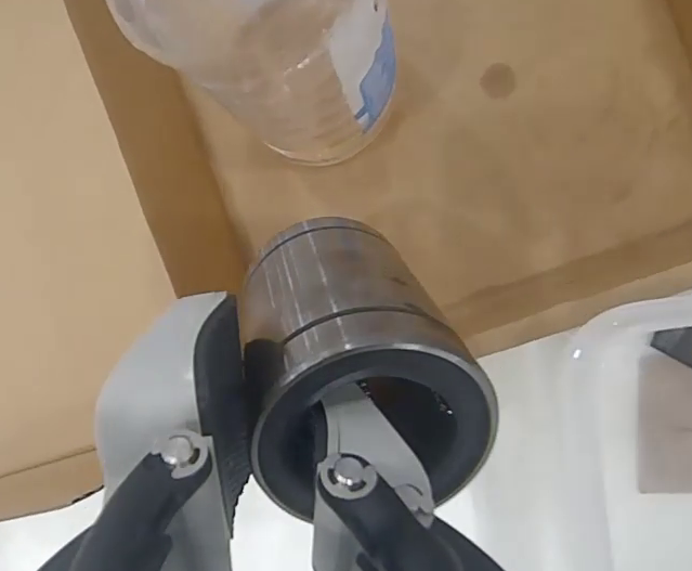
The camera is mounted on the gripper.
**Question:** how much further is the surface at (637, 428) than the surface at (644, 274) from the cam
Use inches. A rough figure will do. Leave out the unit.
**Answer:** 2

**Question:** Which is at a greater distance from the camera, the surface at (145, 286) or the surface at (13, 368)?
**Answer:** surface at (13, 368)

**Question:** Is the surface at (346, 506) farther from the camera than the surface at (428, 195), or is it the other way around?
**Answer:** surface at (428, 195)

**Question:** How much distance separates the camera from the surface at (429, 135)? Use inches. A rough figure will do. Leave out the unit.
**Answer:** 9

